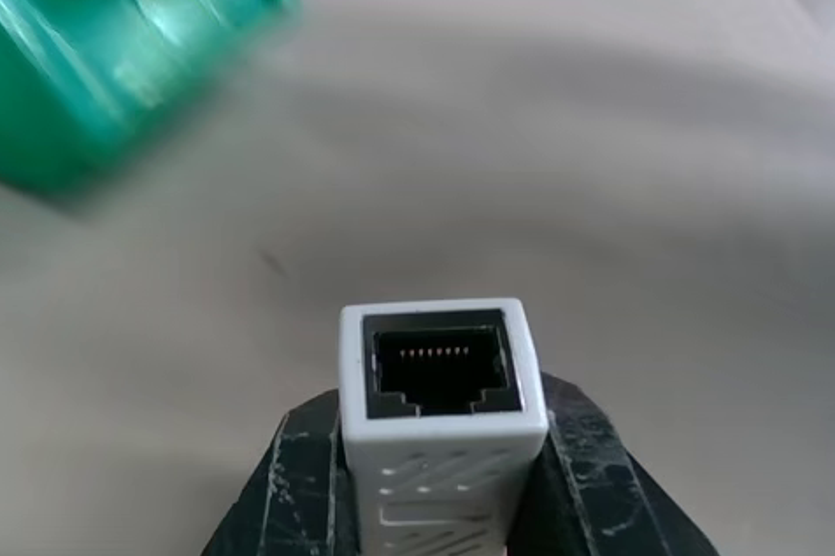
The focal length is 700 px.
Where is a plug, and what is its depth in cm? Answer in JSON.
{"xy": [413, 414], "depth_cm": 7.3}
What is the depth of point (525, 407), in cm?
7.3
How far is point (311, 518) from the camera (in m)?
0.065
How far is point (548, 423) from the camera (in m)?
0.072
